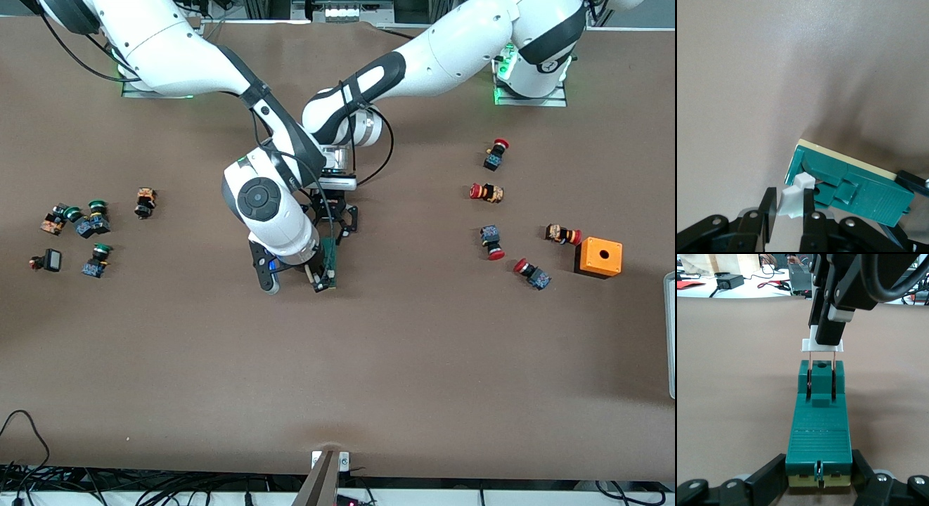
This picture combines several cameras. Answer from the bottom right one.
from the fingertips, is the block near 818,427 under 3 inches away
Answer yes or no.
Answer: Yes.
